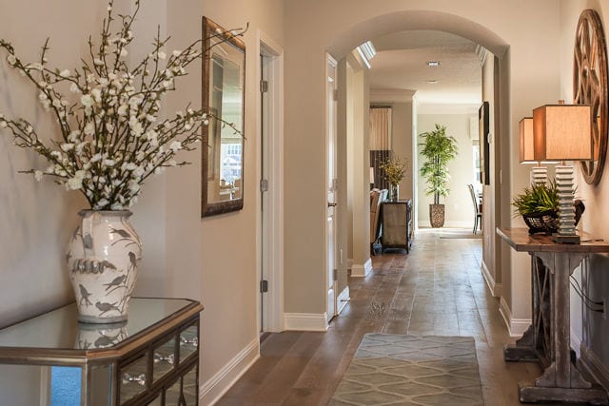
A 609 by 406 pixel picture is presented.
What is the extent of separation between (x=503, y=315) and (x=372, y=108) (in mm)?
8060

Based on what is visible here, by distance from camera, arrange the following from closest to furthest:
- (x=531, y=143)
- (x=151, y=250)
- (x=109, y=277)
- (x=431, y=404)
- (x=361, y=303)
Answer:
(x=109, y=277), (x=151, y=250), (x=431, y=404), (x=531, y=143), (x=361, y=303)

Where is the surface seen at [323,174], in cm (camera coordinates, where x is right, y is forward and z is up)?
(14, 523, 22)

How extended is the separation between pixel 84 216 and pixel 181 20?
101cm

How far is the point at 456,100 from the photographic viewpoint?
14.8m

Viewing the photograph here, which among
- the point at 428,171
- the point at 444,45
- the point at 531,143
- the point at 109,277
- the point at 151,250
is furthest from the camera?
the point at 428,171

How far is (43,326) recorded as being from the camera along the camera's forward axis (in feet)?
5.96

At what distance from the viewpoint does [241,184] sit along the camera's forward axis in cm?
404

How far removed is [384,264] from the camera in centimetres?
917

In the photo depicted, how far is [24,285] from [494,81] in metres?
5.56

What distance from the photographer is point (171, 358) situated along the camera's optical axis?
6.22ft

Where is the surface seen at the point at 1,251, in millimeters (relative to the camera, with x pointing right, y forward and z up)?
(-839, 1872, -134)

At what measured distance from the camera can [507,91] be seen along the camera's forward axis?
16.8 ft

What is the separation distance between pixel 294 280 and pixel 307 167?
2.89 feet

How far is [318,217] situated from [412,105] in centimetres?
852

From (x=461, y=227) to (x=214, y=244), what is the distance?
41.5 feet

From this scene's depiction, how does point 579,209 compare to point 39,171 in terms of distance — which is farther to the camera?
point 579,209

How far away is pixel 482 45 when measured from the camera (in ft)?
17.6

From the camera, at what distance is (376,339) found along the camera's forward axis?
16.2ft

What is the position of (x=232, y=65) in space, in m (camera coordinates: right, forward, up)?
(-0.40, 3.80, 0.77)

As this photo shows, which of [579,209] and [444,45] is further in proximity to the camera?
[444,45]

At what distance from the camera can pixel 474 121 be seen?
15.7 m

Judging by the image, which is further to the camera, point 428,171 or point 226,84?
point 428,171
